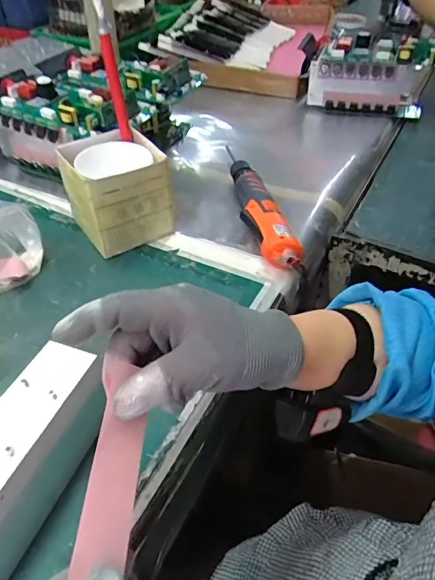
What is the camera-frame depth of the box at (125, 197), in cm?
57.3
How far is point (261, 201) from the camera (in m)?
0.58
